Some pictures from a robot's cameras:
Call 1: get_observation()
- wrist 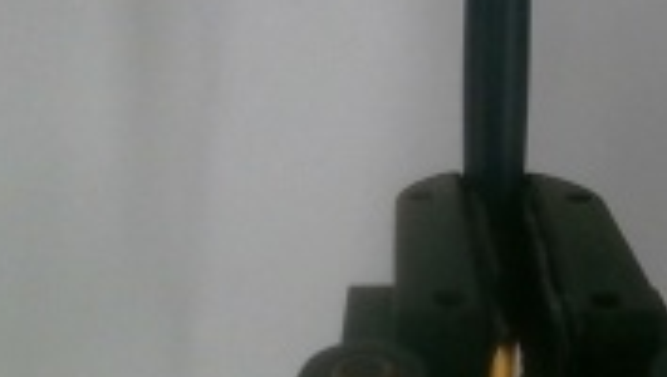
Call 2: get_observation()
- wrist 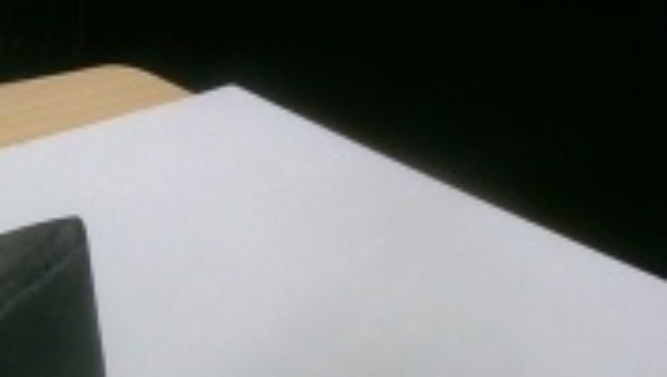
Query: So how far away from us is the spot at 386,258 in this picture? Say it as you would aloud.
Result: forty-six centimetres
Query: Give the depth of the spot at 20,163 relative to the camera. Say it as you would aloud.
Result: forty-five centimetres
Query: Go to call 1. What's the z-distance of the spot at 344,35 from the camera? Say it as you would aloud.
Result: eighteen centimetres
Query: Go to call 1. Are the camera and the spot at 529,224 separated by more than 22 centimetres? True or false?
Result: false
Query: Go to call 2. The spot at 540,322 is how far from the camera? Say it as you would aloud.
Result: forty-four centimetres
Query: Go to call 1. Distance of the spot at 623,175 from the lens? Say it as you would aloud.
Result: nineteen centimetres
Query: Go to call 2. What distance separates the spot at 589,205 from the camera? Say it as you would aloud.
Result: one hundred twenty-one centimetres
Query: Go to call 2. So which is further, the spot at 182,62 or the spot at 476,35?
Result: the spot at 182,62
